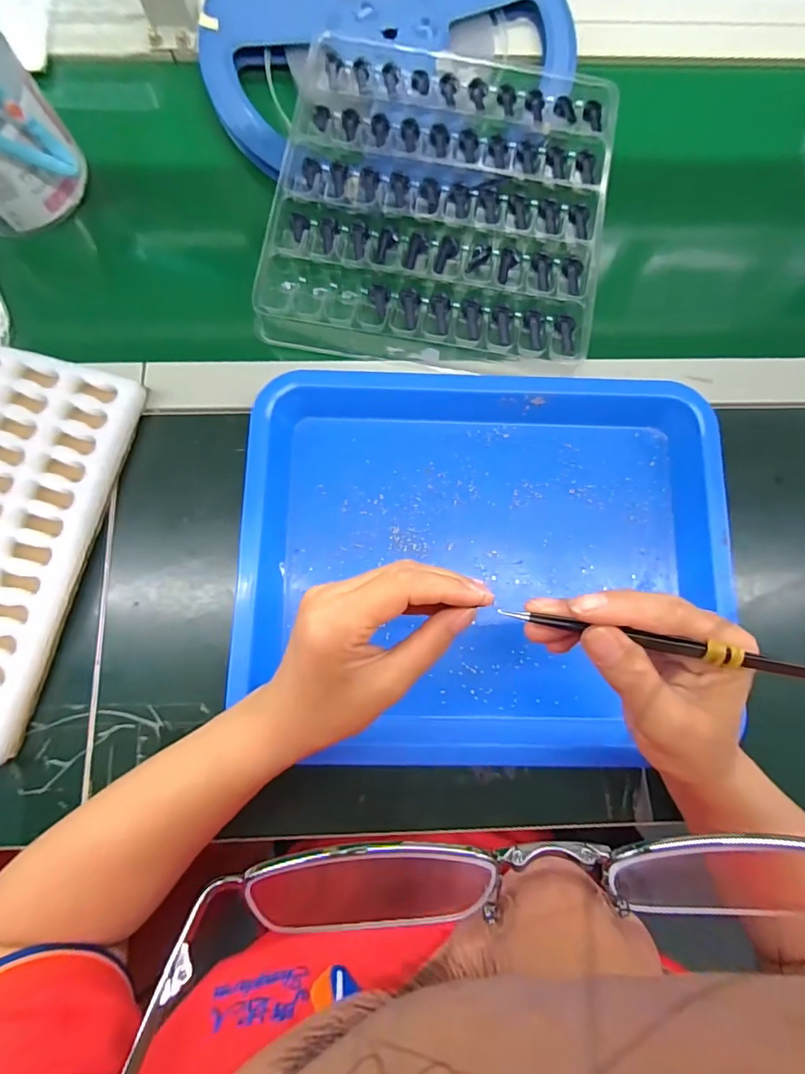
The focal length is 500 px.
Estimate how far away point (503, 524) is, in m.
0.331
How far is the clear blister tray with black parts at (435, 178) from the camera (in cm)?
39.4
